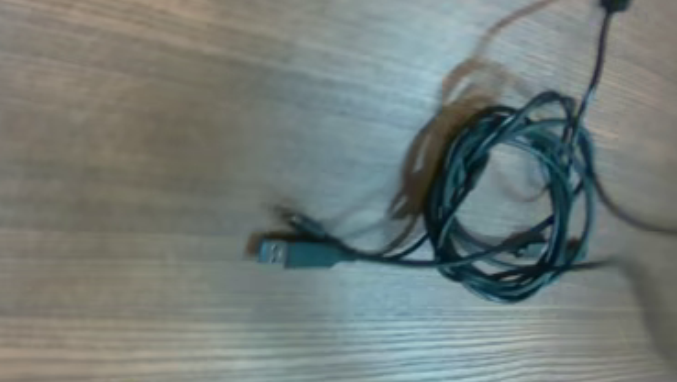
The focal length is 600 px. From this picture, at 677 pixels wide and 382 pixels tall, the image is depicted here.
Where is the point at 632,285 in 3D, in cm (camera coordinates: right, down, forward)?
(23.0, 7.4, 46.7)

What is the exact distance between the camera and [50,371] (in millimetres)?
250

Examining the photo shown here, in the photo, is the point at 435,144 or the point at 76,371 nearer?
the point at 76,371

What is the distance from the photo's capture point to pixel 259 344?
30.2 cm

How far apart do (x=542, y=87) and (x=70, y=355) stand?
27.0cm

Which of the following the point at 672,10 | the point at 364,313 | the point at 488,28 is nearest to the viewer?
the point at 488,28

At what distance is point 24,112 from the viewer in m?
0.205

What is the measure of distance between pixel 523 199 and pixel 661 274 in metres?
0.205

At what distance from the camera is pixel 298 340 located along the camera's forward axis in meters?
0.314

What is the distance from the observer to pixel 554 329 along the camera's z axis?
43.7cm

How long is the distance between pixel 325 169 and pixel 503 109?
0.351 ft

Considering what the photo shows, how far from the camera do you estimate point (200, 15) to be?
0.727ft

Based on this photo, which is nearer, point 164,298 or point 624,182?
point 164,298

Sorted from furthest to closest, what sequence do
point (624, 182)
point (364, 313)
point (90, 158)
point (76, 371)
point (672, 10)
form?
point (624, 182)
point (672, 10)
point (364, 313)
point (76, 371)
point (90, 158)

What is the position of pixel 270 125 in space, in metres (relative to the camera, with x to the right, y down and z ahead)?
(-0.029, -0.028, 0.254)

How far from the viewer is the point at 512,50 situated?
0.305m

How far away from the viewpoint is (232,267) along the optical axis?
10.80 inches

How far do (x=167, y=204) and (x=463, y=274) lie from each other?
0.182 metres

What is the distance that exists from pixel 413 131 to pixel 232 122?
0.309 ft

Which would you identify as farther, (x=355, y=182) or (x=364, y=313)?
(x=364, y=313)

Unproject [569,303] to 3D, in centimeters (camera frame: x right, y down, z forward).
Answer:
(16.8, 8.2, 43.2)

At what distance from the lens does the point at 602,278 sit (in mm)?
440

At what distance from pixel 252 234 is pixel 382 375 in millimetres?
145
